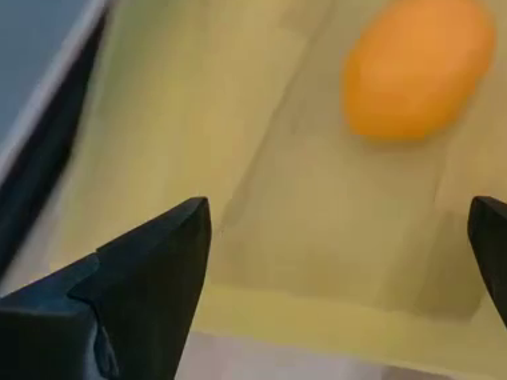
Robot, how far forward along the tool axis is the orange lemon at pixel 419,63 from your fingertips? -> 8.4 cm
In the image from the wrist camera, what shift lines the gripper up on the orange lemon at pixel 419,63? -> right by 3.9 cm, then up by 2.6 cm
